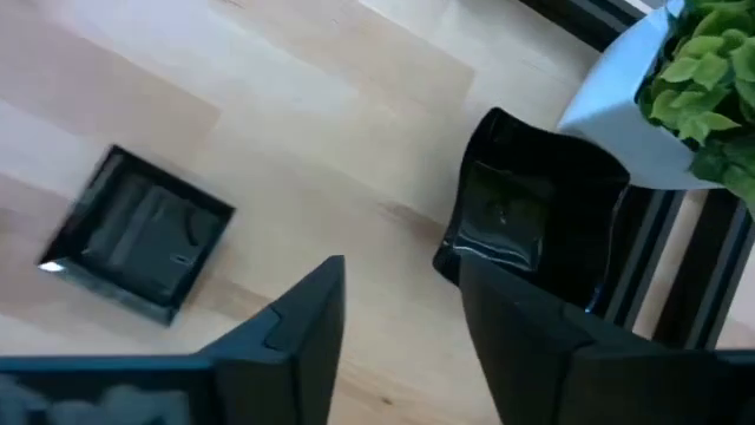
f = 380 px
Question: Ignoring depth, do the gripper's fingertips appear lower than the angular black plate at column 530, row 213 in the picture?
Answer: Yes.

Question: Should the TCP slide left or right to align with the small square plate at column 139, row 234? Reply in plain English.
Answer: Looks like left.

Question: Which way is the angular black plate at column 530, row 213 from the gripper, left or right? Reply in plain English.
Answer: The angular black plate at column 530, row 213? right.

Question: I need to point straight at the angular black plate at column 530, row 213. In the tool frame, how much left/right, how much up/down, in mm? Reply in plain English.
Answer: You'd move 78 millimeters to the right and 23 millimeters down.

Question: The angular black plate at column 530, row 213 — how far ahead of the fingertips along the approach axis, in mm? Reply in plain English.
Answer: About 110 millimeters.

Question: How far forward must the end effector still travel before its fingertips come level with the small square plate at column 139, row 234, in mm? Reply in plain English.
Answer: About 67 millimeters.

